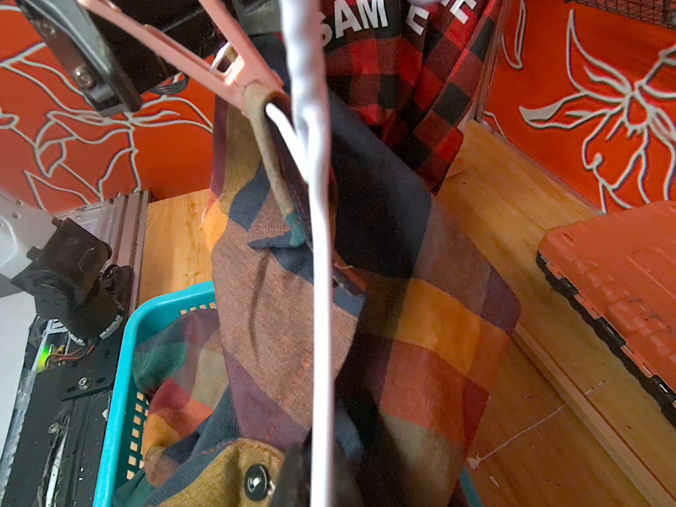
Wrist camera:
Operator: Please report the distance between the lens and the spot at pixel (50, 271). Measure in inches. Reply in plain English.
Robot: The estimated depth of the spot at pixel (50, 271) from the camera is 14.4 inches.
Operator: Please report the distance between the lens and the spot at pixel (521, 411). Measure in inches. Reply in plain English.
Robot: The estimated depth of the spot at pixel (521, 411) from the camera is 15.1 inches.
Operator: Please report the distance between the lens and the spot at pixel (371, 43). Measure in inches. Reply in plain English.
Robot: The estimated depth of the spot at pixel (371, 43) from the camera is 16.8 inches.
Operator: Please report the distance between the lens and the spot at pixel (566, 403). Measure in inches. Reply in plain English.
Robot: The estimated depth of the spot at pixel (566, 403) from the camera is 15.3 inches.
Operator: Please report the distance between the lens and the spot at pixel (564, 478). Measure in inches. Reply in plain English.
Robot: The estimated depth of the spot at pixel (564, 478) from the camera is 13.5 inches.
